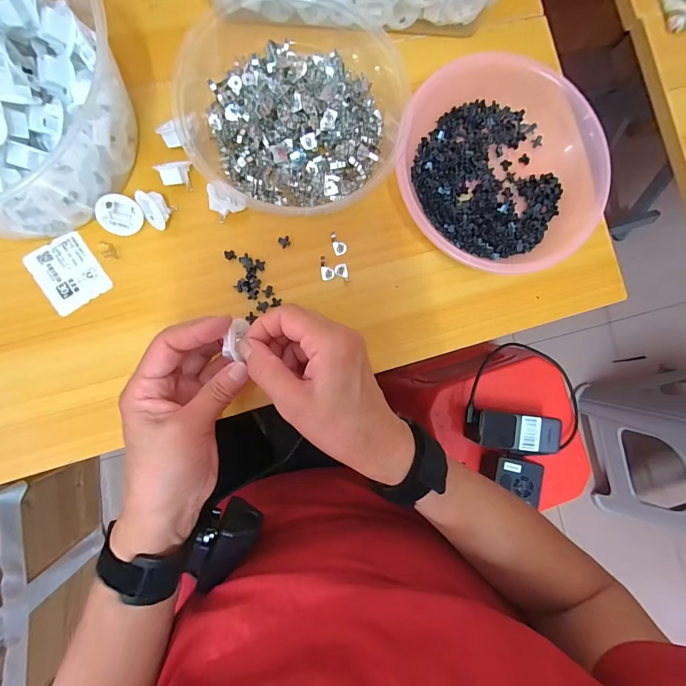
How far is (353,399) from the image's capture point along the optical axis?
0.220 meters

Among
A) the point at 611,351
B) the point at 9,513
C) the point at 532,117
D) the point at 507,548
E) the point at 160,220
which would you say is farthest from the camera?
the point at 611,351

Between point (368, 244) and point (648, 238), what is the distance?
33.60 inches

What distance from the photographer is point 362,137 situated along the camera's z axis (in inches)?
12.72

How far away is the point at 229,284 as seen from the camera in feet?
1.030

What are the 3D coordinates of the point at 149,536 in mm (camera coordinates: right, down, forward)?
(-118, 118, 220)

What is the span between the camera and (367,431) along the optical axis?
224 mm

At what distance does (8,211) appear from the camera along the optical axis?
0.273 m

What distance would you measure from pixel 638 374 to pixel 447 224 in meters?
0.866

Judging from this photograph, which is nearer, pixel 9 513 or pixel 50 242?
pixel 50 242

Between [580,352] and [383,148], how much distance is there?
788 millimetres

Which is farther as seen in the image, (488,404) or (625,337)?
(625,337)

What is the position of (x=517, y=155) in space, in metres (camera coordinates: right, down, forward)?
(0.170, -0.182, 0.350)

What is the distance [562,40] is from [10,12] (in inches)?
40.71

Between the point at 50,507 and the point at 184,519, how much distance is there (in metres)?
0.574

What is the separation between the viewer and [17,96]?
23.5 cm

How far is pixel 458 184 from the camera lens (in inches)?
13.20

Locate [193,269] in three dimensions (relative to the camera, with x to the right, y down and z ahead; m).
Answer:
(-0.130, -0.064, 0.312)

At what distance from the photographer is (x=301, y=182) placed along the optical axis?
1.038 ft

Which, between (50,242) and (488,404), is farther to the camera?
(488,404)

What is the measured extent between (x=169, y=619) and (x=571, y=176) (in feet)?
1.625

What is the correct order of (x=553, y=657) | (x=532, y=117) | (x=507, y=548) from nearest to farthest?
(x=553, y=657), (x=507, y=548), (x=532, y=117)

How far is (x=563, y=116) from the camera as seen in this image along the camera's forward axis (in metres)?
0.338
